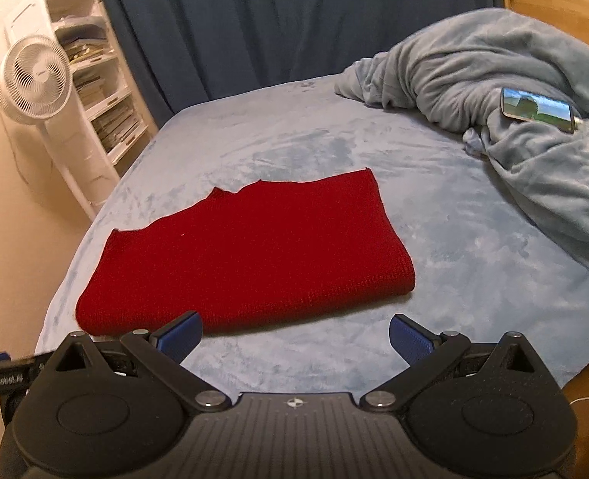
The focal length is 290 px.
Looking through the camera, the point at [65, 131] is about 0.858 m away.
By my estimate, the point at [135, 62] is 1.109 m from the camera.
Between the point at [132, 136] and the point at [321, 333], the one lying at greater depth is the point at [132, 136].
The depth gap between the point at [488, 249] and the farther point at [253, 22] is 0.734 m.
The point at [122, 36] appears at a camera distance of 0.992 m.
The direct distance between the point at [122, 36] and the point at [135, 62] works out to 0.178 m.
